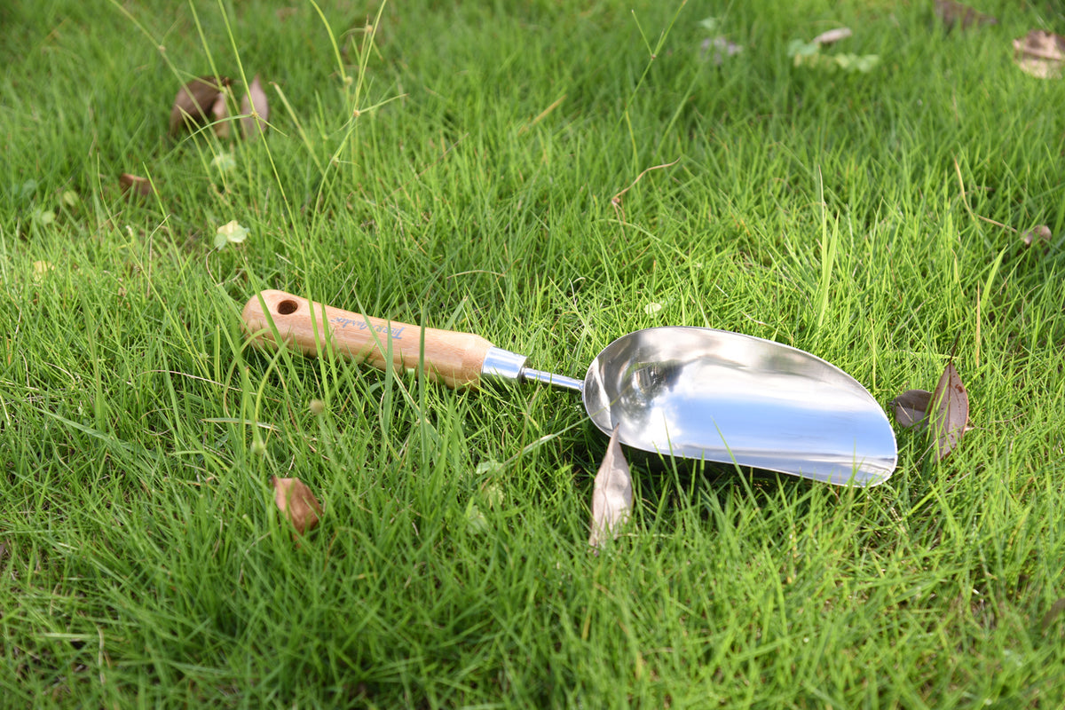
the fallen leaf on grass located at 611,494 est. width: 2 cm
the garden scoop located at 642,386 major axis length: 31 cm
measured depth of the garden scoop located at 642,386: 52 cm
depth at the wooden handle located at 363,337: 52 cm
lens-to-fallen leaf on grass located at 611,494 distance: 47 cm
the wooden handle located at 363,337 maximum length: 12 cm
